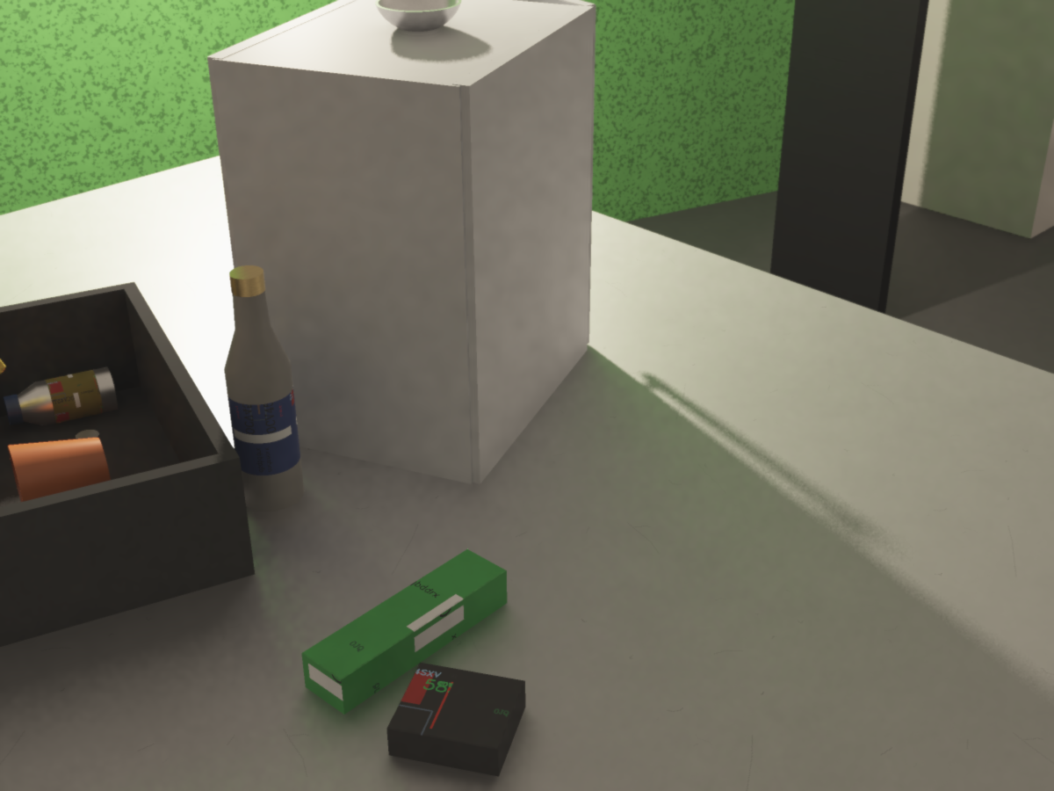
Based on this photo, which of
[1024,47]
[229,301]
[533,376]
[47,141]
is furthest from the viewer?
[1024,47]

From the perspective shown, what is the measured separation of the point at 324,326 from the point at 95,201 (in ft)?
2.807

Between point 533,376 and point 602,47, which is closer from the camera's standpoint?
point 533,376

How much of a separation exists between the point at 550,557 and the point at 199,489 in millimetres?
310

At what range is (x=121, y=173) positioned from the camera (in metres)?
3.306

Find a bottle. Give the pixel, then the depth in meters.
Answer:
[261,399], 1.176 meters

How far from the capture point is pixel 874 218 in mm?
3324

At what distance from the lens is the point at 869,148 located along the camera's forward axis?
128.55 inches

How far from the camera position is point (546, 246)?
1.328 metres

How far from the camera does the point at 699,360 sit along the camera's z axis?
1495 millimetres

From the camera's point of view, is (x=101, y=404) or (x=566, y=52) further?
(x=101, y=404)

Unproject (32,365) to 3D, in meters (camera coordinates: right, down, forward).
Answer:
(-0.518, -0.032, 1.378)

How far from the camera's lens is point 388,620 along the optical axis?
1.037 meters

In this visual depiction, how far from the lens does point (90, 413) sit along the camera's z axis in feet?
4.501

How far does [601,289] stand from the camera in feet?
5.465

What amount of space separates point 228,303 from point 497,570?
0.694 metres

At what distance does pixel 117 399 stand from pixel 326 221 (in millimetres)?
377

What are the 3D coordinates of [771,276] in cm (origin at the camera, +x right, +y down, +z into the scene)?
(31.6, -15.4, 169.8)
